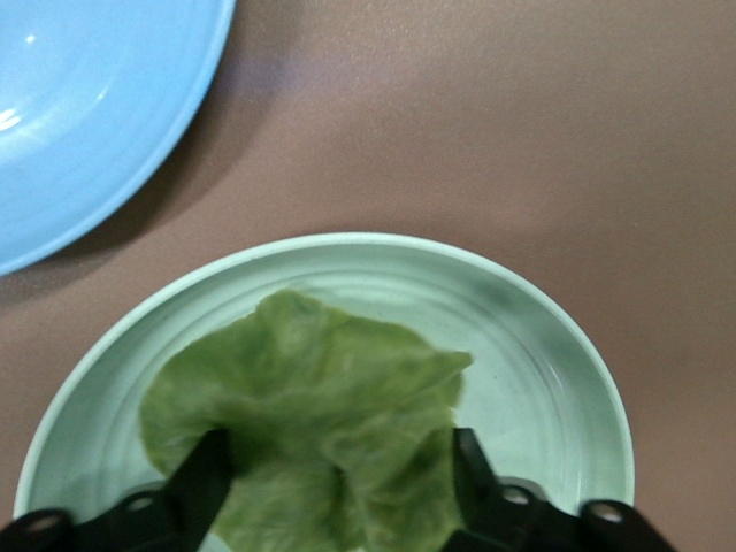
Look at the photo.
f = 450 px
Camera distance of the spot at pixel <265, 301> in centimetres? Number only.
13.9

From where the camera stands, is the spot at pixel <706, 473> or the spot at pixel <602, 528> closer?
spot at pixel <602, 528>

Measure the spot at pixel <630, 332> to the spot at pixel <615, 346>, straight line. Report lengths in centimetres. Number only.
0.8

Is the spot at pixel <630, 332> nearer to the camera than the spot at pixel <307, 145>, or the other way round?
spot at pixel <307, 145>

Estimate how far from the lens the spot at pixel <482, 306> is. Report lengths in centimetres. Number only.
15.0

